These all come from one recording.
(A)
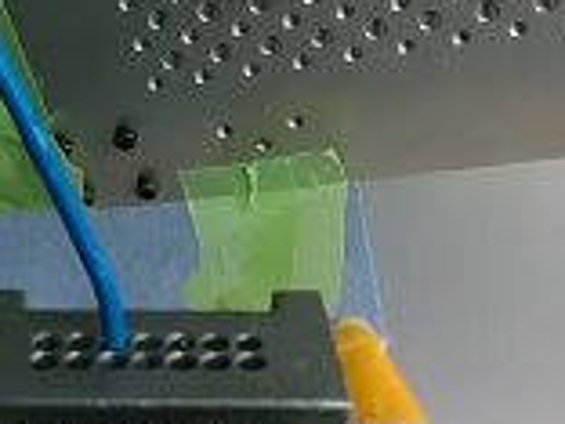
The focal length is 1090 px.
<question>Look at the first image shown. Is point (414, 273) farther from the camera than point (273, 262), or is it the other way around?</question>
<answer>Point (414, 273)</answer>
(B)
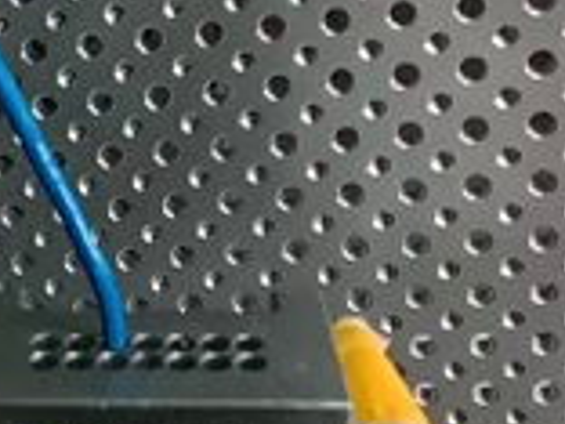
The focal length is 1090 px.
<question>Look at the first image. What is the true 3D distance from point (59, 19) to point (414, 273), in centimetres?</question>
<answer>34.3 centimeters</answer>
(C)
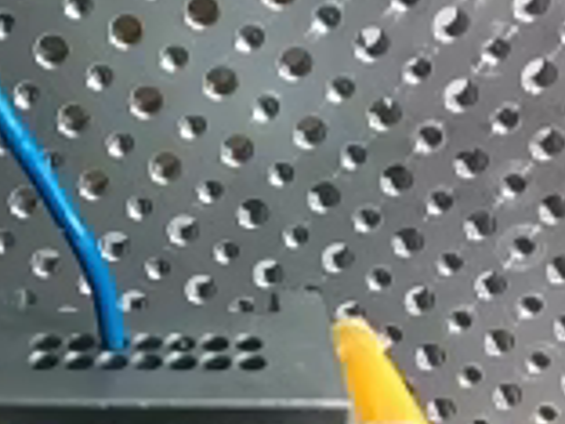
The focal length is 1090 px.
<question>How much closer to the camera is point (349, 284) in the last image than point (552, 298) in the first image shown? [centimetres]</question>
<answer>39.0 centimeters</answer>
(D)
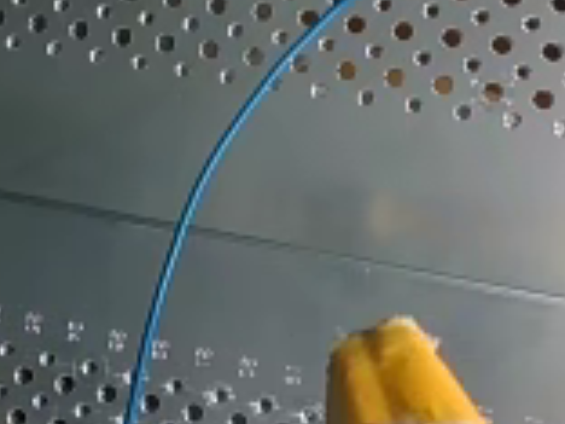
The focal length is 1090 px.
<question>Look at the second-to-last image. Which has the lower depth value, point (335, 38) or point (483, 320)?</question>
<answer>Point (335, 38)</answer>
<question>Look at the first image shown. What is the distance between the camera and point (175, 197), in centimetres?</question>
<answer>48.9 centimeters</answer>
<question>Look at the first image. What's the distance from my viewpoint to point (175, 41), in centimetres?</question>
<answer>42.8 centimeters</answer>
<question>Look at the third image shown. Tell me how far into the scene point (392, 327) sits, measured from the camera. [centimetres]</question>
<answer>33.2 centimeters</answer>
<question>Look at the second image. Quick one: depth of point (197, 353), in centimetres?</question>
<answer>11.5 centimeters</answer>
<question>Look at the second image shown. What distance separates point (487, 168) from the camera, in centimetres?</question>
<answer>36.5 centimeters</answer>
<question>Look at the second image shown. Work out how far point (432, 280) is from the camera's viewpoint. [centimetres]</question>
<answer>38.5 centimeters</answer>
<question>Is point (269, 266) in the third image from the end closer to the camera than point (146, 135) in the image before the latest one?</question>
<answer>No</answer>
